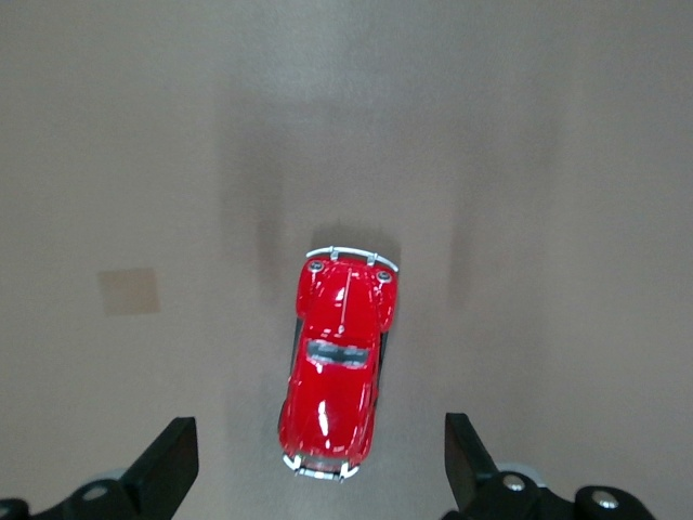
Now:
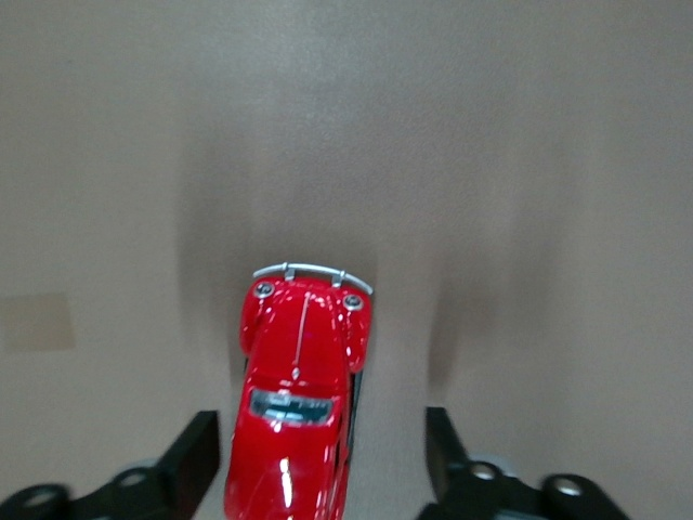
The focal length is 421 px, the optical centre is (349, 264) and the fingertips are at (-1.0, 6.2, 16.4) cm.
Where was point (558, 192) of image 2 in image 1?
[543, 194]
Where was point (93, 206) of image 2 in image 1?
[172, 200]
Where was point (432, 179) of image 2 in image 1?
[446, 182]
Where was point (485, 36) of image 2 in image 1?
[489, 72]
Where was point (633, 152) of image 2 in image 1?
[603, 164]
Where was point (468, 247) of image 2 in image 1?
[472, 236]
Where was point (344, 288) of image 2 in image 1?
[377, 266]
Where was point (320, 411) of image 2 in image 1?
[359, 357]
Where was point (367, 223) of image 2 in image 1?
[394, 216]
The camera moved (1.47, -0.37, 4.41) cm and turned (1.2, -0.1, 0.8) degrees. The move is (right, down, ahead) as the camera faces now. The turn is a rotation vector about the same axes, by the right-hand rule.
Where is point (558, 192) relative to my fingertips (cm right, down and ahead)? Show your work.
In image 1: (543, 194)
Lens distortion: small
Corrected for the turn = (543, 194) rotated by (-1.2, 0.1, -0.8) degrees = (542, 200)
Shift in x = 542 - 558 = -16 px
Pixels from centre = 542 - 349 = 193 px
Depth = (focal length * move right - pixels from centre * move ahead) / shift = (421 * 1.47 - 193 * 4.41) / (-16) = (618.87 - 851.13) / (-16) = -232.26 / (-16) = 14.5 cm
Right of the camera = (x - centre x) * depth / focal length = (558 - 349) * 14.5 / 421 = 7.2 cm
Down from the camera = (y - centre y) * depth / focal length = (192 - 264) * 14.5 / 421 = -2.5 cm
From the fingertips = (right, down, depth) - fingertips = (7.2, -2.5, 14.5) - (-1.0, 6.2, 16.4) = (8.2, -8.7, -1.9) cm
Would the fingertips close on that exact spot? no
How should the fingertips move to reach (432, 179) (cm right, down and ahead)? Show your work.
In image 1: (446, 182)
Lens distortion: small, but the shift is too small to rely on once the turn is undone
Depth by eye: about 15.2 cm
Right of the camera = (x - centre x) * depth / focal length = (432 - 349) * 15.2 / 421 = 3.0 cm
Down from the camera = (y - centre y) * depth / focal length = (179 - 264) * 15.2 / 421 = -3.1 cm
From the fingertips = (right, down, depth) - fingertips = (3.0, -3.1, 15.2) - (-1.0, 6.2, 16.4) = (4.0, -9.3, -1.2) cm
Would the fingertips close on that exact spot? no
